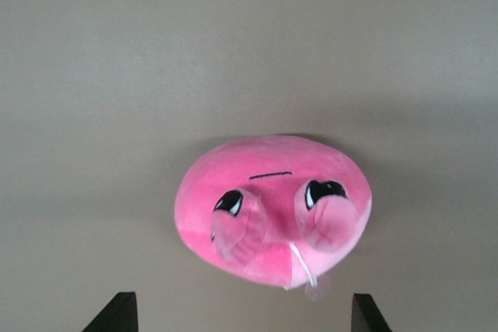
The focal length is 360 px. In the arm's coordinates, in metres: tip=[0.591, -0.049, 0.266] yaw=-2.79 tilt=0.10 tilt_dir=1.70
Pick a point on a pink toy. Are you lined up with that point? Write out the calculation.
Pink toy: at (274, 208)
Going straight down, the gripper lands at: (256, 236)
Offset right in the image ≈ 0.014 m
Offset up in the image ≈ 0.014 m
Image right, in the arm's axes = (cos(yaw), sin(yaw)) = (cos(-2.79), sin(-2.79)) = (-0.939, -0.344)
Image up, in the arm's axes = (-sin(yaw), cos(yaw)) = (0.344, -0.939)
Move = offset right × image right + offset up × image up = 0.014 × (-0.939, -0.344) + 0.014 × (0.344, -0.939) = (-0.008, -0.018) m
Target = tip + move = (0.591, -0.049) + (-0.008, -0.018) = (0.583, -0.067) m
Length of the move = √((-0.008)² + (-0.018)²) = 0.01970 m
Lined up (within 0.02 m)? 0.01970 < 0.02, so yes
